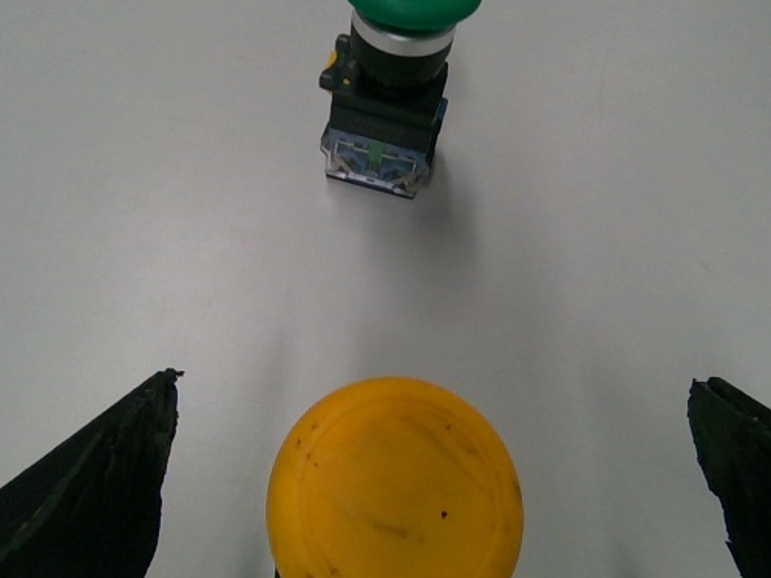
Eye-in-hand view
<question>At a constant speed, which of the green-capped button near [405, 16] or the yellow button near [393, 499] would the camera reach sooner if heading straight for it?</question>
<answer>the yellow button</answer>
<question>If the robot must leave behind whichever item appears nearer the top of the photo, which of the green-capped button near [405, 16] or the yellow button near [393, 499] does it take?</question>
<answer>the yellow button</answer>
